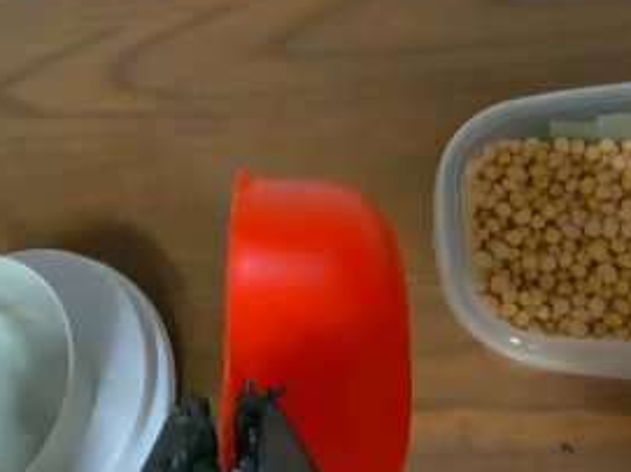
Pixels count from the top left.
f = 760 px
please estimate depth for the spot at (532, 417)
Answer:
0.355 meters
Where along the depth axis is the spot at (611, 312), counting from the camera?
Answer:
0.314 meters
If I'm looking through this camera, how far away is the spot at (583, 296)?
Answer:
0.316 meters
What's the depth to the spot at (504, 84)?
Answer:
0.427 meters
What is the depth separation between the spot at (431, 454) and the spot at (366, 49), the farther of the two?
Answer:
0.099 meters
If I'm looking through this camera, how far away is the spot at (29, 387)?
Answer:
0.358 meters
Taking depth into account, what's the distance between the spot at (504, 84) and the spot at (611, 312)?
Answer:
0.160 meters
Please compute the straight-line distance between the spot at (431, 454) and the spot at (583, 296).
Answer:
0.099 meters
